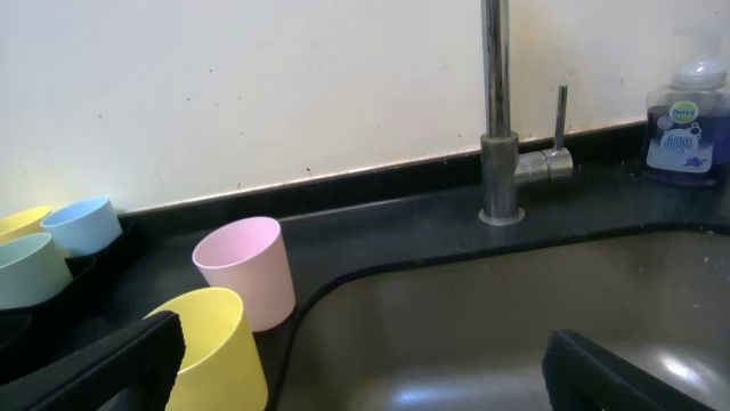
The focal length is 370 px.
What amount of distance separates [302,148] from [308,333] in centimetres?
25.0

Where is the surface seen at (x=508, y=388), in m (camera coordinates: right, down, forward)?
(0.157, 0.194, 0.402)

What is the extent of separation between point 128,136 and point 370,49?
13.43 inches

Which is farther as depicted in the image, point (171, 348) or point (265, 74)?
point (265, 74)

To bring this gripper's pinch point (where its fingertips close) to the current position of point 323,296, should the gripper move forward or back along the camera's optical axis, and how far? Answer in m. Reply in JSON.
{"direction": "forward", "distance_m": 0.265}

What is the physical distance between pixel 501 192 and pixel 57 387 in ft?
1.28

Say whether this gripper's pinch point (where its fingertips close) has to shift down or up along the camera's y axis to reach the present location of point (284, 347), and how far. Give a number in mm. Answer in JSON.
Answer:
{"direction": "down", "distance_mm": 80}

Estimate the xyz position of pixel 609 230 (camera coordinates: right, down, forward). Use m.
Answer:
(0.240, 0.020, 0.362)

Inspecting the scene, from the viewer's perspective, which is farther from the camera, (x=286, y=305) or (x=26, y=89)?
(x=26, y=89)

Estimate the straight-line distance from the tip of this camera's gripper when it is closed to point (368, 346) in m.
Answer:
0.32

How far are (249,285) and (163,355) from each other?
221mm

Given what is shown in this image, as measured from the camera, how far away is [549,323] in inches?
15.83

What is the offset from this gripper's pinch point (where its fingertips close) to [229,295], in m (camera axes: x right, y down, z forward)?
(-0.090, 0.023, 0.153)

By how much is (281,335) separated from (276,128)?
0.27 meters

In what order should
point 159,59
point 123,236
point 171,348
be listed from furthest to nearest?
point 123,236 → point 159,59 → point 171,348

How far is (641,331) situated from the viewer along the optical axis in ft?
1.31

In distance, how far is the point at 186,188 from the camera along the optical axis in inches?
20.83

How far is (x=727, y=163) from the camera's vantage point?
38.6cm

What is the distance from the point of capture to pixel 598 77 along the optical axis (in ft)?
1.47

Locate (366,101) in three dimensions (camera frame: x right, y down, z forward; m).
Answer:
(0.004, -0.135, 0.468)

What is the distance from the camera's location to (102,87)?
0.47 meters

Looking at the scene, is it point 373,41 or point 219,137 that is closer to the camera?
point 373,41

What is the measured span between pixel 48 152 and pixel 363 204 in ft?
1.45

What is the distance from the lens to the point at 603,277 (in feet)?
1.25

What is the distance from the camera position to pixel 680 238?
355 mm

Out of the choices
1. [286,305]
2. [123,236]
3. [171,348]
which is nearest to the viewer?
[171,348]

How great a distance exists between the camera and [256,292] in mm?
309
